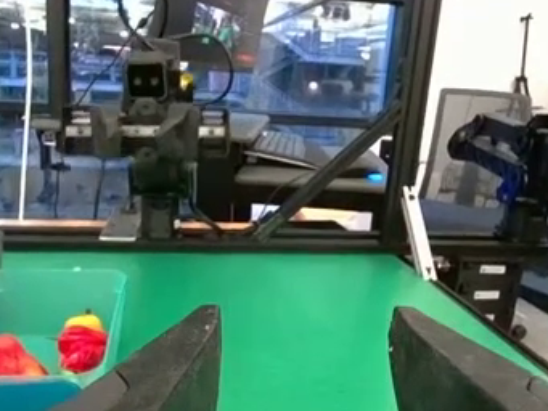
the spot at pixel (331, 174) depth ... 79.4 cm
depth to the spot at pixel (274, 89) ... 340.7 cm
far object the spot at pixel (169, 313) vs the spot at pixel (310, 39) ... the spot at pixel (310, 39)
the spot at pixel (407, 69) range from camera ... 78.1 cm
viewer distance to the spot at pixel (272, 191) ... 105.1 cm
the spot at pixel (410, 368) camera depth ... 9.1 cm
